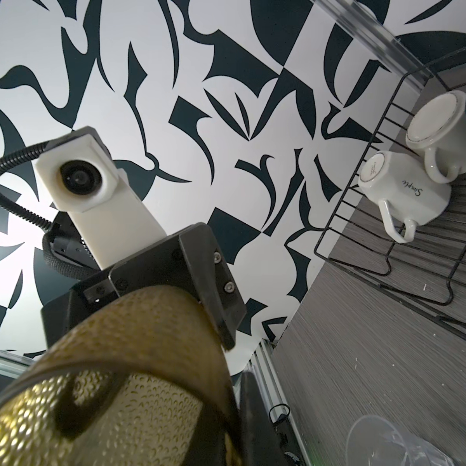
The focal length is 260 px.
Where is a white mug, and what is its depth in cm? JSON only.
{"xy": [395, 183], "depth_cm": 36.6}
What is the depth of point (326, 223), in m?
0.658
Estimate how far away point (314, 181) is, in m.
0.628
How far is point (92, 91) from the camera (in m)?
0.519
